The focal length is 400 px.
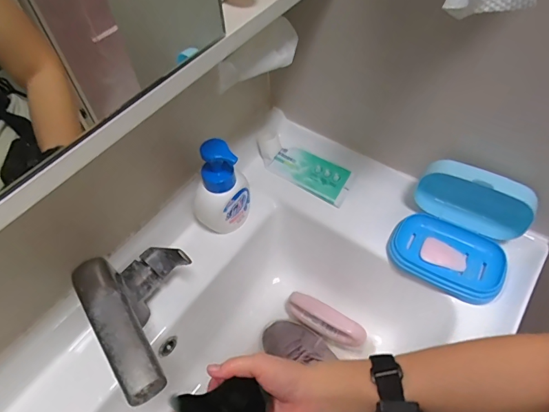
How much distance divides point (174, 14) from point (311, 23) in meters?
0.222

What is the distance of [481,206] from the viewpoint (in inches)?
21.50

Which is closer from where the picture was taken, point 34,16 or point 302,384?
point 302,384

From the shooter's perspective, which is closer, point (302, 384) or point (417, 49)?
point (302, 384)

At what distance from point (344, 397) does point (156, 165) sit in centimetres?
38.3

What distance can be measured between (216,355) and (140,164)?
328 millimetres

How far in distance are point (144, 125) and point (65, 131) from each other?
0.440 feet

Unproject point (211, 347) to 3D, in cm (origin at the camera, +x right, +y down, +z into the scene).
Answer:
(-10.3, 23.0, 64.3)

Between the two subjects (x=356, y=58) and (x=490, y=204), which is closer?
(x=490, y=204)

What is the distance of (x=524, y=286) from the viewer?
536mm

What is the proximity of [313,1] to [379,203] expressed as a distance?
31.0 cm

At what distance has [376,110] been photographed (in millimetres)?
671

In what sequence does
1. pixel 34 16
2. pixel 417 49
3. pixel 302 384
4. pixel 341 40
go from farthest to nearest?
1. pixel 34 16
2. pixel 341 40
3. pixel 417 49
4. pixel 302 384

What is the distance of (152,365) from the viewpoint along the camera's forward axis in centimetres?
33.5

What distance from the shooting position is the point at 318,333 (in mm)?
617

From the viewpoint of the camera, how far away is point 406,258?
55.6 centimetres

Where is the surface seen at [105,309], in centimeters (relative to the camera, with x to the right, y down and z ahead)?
(-15.9, 9.7, 37.1)

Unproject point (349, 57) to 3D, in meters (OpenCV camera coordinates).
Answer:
(0.116, -0.228, 0.609)

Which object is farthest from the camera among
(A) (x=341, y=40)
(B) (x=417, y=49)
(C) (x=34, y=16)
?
(C) (x=34, y=16)

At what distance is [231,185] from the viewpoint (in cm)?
55.5

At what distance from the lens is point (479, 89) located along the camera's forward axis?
1.787 ft

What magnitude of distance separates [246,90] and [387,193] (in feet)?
0.950

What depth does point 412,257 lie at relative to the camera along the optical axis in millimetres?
554
